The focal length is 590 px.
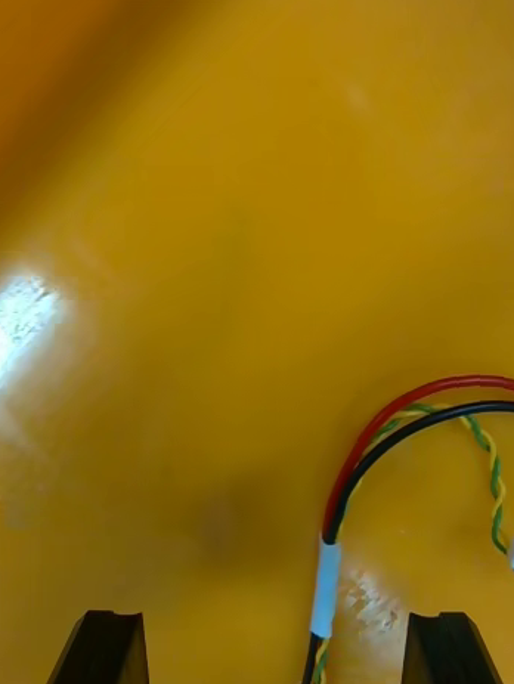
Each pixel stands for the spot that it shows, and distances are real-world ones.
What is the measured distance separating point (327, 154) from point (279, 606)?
0.09 meters

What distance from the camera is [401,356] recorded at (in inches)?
4.11

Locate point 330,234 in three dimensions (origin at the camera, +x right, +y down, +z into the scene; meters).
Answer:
(0.012, -0.018, 0.098)

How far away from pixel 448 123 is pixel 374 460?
0.198 feet

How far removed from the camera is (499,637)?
12.4 cm

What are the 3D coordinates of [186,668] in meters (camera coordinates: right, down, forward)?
(-0.016, 0.075, 0.132)

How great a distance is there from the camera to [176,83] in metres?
0.09

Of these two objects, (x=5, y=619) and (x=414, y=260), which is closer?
(x=414, y=260)

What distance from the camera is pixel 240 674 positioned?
5.19 inches

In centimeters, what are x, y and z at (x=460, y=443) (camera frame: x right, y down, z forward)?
(3.9, 1.9, 10.9)

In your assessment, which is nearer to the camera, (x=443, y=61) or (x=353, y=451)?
(x=443, y=61)

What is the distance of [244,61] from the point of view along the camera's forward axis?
3.57 inches

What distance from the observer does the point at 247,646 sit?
129 millimetres

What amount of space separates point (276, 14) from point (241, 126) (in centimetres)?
1.7

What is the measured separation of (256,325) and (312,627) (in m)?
0.07

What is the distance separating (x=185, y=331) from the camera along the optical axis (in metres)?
0.11

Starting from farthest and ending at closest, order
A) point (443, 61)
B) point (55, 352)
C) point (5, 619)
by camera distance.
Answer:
1. point (5, 619)
2. point (55, 352)
3. point (443, 61)

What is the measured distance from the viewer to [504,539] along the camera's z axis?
115 mm

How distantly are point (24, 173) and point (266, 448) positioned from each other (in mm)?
65

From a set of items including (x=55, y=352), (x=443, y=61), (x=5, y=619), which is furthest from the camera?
(x=5, y=619)

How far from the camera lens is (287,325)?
0.10 m

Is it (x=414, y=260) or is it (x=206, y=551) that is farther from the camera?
(x=206, y=551)

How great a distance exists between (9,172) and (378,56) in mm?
63
